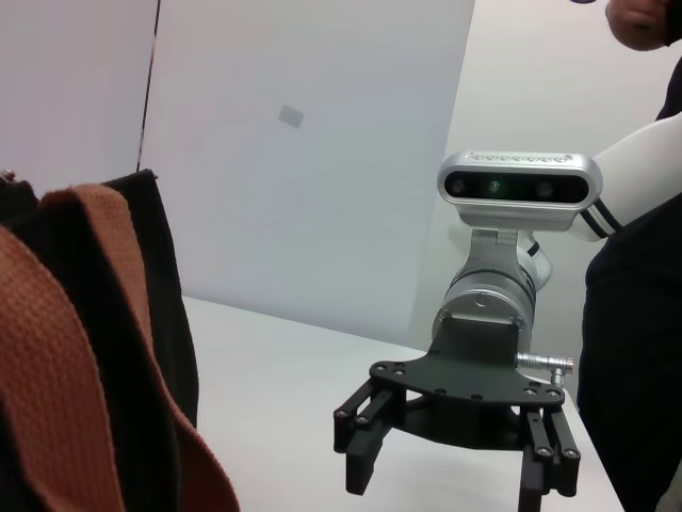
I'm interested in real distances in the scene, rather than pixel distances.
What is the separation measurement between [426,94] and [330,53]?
0.135 m

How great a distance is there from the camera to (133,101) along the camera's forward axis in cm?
86.3

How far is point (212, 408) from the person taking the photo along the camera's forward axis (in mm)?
540

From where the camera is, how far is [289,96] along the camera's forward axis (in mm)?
860

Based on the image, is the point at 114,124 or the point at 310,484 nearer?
the point at 310,484

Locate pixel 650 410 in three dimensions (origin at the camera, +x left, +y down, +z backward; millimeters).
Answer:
(-448, 215, -928)

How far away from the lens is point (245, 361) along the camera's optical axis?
67.3cm

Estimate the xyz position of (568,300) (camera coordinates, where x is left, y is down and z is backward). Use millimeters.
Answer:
(-657, 117, -1831)

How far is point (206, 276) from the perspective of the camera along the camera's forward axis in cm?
90.0

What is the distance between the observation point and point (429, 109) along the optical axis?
0.838 m

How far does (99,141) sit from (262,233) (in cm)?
23.5

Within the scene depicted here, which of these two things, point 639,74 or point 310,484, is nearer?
point 310,484

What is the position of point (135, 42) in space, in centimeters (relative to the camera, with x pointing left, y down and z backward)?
(25.4, -27.8, -84.1)

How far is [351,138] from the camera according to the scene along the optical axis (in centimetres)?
85.6

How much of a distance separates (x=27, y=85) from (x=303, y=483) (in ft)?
1.646

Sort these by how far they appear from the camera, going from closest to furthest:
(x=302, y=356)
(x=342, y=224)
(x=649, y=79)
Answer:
1. (x=302, y=356)
2. (x=342, y=224)
3. (x=649, y=79)

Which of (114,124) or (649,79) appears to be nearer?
(114,124)

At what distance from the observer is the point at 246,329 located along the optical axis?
0.789 m

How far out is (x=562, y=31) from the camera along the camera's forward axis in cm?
172.4

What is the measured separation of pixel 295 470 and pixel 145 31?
636mm

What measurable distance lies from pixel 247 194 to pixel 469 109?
3.509ft

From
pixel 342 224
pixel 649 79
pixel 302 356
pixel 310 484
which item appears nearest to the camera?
pixel 310 484

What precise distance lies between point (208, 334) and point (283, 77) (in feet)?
1.161
